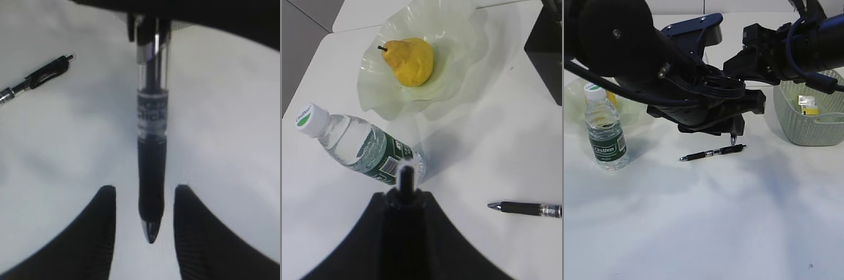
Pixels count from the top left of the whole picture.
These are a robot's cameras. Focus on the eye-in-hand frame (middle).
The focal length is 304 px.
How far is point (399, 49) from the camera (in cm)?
43.6
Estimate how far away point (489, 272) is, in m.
0.07
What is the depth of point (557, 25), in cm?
27.3
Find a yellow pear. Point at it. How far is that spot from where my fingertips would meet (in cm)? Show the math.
Where the fingertips would meet: pixel (401, 200), depth ≈ 12.1 cm
Yellow pear: pixel (410, 59), depth ≈ 44.3 cm
Forward = object depth - fingertip depth = 44.3 - 12.1 = 32.2 cm
Right of the fingertips ≈ 1.0 cm
Down from the fingertips ≈ -13.9 cm
Total distance = √(forward² + right² + down²) = √(32.2² + 1.0² + (-13.9)²) = 35.1 cm
